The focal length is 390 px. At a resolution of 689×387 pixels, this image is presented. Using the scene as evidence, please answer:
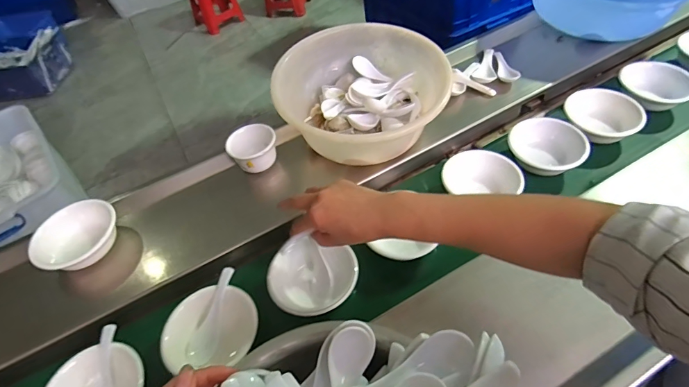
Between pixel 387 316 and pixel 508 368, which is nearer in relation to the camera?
pixel 508 368

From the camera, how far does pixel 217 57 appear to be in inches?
94.84

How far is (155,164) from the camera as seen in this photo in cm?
202.0

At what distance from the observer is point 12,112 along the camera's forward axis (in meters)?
1.723

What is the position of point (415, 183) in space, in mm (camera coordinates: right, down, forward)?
(142, -20, 778)

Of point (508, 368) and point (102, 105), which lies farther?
point (102, 105)

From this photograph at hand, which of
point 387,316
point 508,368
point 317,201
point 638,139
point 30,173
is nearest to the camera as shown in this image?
point 508,368

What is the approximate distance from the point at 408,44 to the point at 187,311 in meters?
0.524

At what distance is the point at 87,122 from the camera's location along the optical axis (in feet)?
7.352

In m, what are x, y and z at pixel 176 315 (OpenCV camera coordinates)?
(-0.205, 0.150, 0.477)

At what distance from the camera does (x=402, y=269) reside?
552 millimetres

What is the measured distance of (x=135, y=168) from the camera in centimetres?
200.6

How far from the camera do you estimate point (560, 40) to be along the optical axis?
79.7 centimetres

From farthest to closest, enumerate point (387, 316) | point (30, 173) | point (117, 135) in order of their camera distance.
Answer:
1. point (117, 135)
2. point (30, 173)
3. point (387, 316)

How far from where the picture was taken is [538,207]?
1.090 feet

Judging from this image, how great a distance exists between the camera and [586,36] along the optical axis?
29.63 inches

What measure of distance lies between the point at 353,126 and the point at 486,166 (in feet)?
0.693

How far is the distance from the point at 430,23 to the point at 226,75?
144.6 cm

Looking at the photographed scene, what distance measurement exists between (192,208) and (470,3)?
103.8 centimetres

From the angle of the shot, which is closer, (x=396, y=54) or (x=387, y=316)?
(x=387, y=316)

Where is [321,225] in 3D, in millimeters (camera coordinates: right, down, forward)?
(-24, 34, 423)

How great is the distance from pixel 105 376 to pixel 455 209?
447 mm

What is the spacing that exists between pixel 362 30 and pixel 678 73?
533mm
